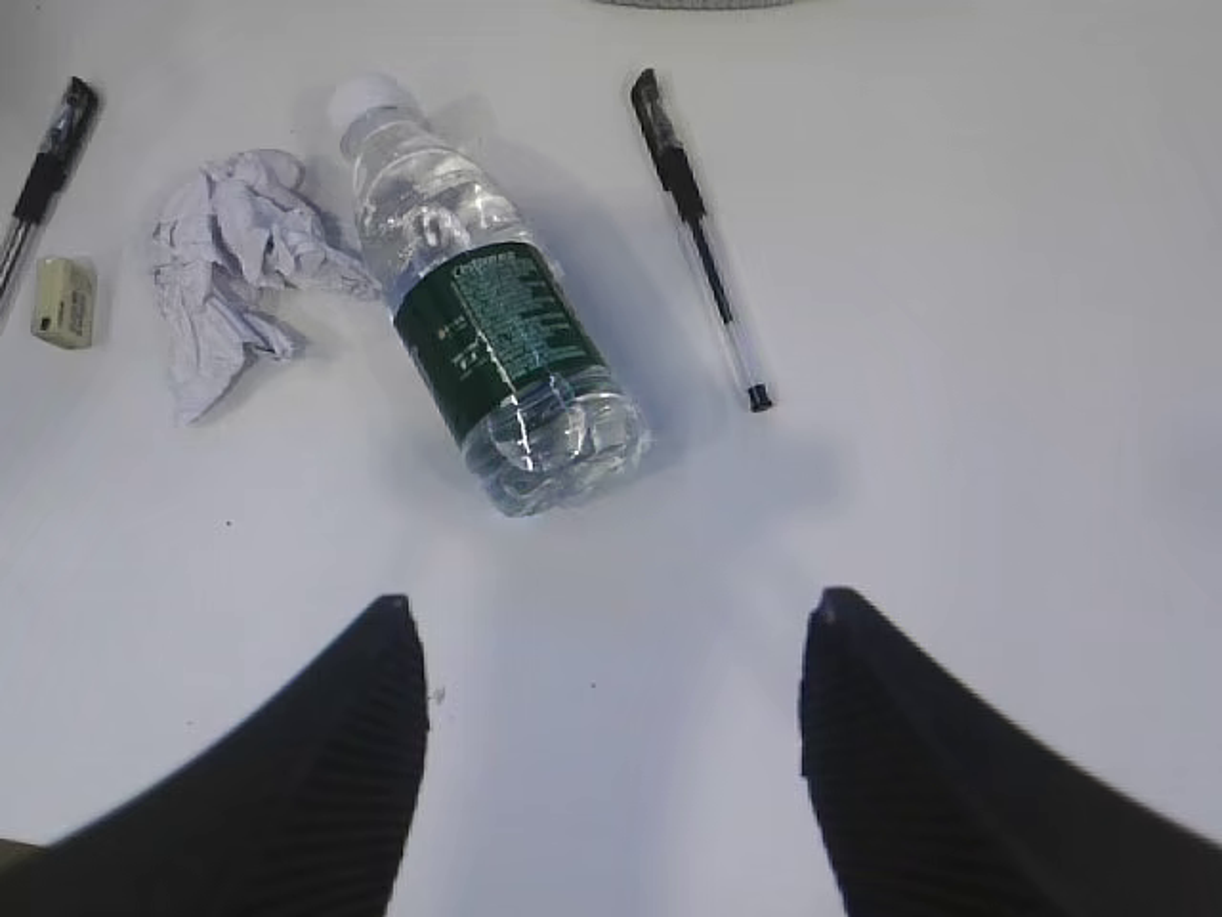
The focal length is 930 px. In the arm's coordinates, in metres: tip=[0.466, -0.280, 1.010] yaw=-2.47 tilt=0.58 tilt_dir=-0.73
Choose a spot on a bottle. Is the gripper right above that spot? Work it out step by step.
Bottle: at (487, 308)
Where the gripper would land: (662, 581)
Offset right in the image ≈ -0.055 m
Offset up in the image ≈ 0.093 m
Image right, in the arm's axes = (cos(yaw), sin(yaw)) = (cos(-2.47), sin(-2.47)) = (-0.783, -0.622)
Image up, in the arm's axes = (-sin(yaw), cos(yaw)) = (0.622, -0.783)
Move = offset right × image right + offset up × image up = -0.055 × (-0.783, -0.622) + 0.093 × (0.622, -0.783) = (0.101, -0.039) m
New position = tip + move = (0.466, -0.280) + (0.101, -0.039) = (0.567, -0.319) m
Distance to move = √(0.101² + (-0.039)²) = 0.108 m
Lined up (within 0.02 m)? 0.108 ≥ 0.02, so no
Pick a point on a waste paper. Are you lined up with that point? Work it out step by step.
Waste paper: at (231, 277)
Where the gripper would land: (662, 581)
Offset right in the image ≈ -0.165 m
Offset up in the image ≈ 0.120 m
Image right, in the arm's axes = (cos(yaw), sin(yaw)) = (cos(-2.47), sin(-2.47)) = (-0.783, -0.622)
Image up, in the arm's axes = (-sin(yaw), cos(yaw)) = (0.622, -0.783)
Move = offset right × image right + offset up × image up = -0.165 × (-0.783, -0.622) + 0.120 × (0.622, -0.783) = (0.204, 0.009) m
New position = tip + move = (0.466, -0.280) + (0.204, 0.009) = (0.670, -0.271) m
Distance to move = √(0.204² + 0.009²) = 0.204 m
Lined up (within 0.02 m)? 0.204 ≥ 0.02, so no
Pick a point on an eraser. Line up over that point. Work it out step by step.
Eraser: at (62, 298)
Where the gripper would land: (662, 581)
Offset right in the image ≈ -0.235 m
Offset up in the image ≈ 0.114 m
Image right, in the arm's axes = (cos(yaw), sin(yaw)) = (cos(-2.47), sin(-2.47)) = (-0.783, -0.622)
Image up, in the arm's axes = (-sin(yaw), cos(yaw)) = (0.622, -0.783)
Move = offset right × image right + offset up × image up = -0.235 × (-0.783, -0.622) + 0.114 × (0.622, -0.783) = (0.255, 0.057) m
New position = tip + move = (0.466, -0.280) + (0.255, 0.057) = (0.721, -0.223) m
Distance to move = √(0.255² + 0.057²) = 0.261 m
Lined up before moving (within 0.02 m)? 0.261 ≥ 0.02, so no
